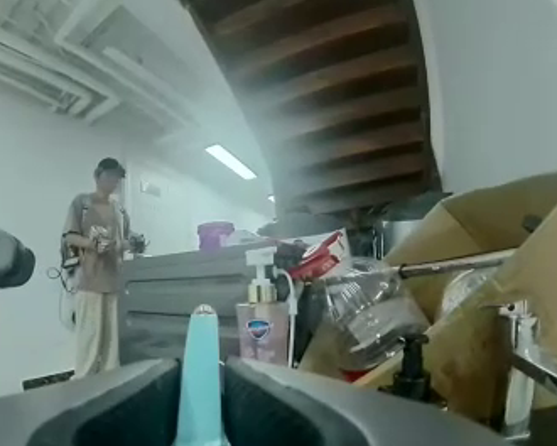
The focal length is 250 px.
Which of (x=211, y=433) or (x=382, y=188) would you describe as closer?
(x=211, y=433)

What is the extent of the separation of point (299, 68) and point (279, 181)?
96.9 centimetres

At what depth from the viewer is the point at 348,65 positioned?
5.013ft

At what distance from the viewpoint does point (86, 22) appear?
1.005 metres

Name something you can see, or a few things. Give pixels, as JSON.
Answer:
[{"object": "person", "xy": [93, 259]}]

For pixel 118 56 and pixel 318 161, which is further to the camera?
pixel 318 161

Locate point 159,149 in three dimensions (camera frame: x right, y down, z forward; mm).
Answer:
(-1293, -852, 2582)

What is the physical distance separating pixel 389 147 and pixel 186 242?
2257 millimetres

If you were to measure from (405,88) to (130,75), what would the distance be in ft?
6.275

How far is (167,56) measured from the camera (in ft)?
5.476

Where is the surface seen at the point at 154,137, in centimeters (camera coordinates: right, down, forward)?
(-129.8, -95.6, 246.2)

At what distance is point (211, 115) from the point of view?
90.75 inches

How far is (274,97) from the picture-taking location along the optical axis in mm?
1675

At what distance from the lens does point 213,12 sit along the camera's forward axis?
130.3 cm

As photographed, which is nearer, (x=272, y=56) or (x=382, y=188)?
(x=272, y=56)

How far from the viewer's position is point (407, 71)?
149.9cm

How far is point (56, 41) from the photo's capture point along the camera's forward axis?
0.975 metres

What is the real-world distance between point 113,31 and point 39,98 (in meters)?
0.758
